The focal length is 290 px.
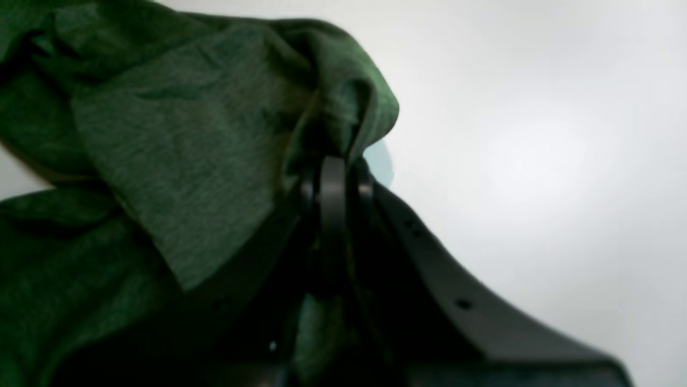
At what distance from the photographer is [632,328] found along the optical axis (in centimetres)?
10.6

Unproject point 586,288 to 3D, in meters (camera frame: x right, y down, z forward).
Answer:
(0.093, 0.036, 0.111)

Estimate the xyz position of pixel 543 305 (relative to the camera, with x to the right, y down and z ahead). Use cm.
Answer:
(7.6, 4.2, 11.0)

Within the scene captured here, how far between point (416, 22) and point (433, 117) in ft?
0.180

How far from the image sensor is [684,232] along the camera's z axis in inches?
4.51

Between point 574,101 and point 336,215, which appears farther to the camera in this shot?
point 574,101

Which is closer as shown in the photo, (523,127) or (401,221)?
(401,221)

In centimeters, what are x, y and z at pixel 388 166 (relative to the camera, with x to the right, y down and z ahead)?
(2.0, -1.2, 12.9)

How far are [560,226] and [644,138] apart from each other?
6.0cm

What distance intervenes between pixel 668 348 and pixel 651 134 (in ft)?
0.288

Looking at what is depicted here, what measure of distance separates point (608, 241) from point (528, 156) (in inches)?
1.75

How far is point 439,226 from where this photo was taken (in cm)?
12.0

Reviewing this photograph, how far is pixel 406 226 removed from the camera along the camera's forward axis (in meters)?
0.081

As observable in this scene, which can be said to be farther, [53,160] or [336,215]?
[53,160]

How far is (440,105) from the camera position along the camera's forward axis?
0.443ft

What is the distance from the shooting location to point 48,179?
0.138 m

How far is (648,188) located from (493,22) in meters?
0.102

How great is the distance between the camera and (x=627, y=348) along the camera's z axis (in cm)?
10.5

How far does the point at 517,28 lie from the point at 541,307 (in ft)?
0.434

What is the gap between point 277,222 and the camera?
0.278 feet

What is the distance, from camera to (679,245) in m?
0.113
